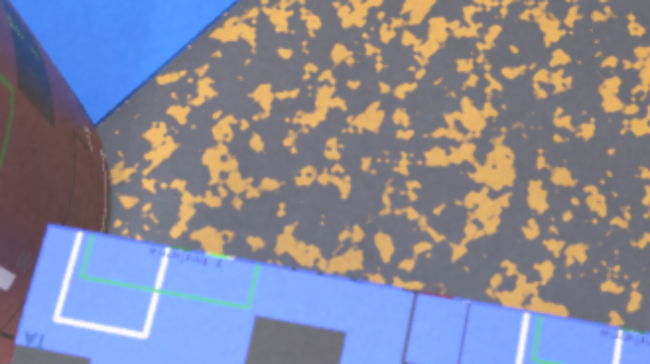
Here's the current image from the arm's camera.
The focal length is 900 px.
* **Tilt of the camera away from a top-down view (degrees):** 20
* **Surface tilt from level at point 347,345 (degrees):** 0
